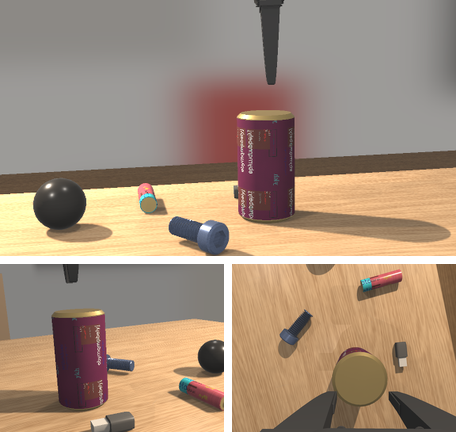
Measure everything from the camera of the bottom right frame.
the plug at (401, 353) z-depth (centimetres) = 30
camera-to-battery at (381, 280) distance (centimetres) = 29
distance from camera to the bolt at (295, 328) (centimetres) = 29
lens-to-point at (331, 362) distance (centimetres) = 32
distance camera to the can at (359, 377) (centimetres) = 19
the battery at (381, 280) to the can at (359, 377) dist (centimetres) = 18
the point at (383, 320) observed depth (centimetres) = 31
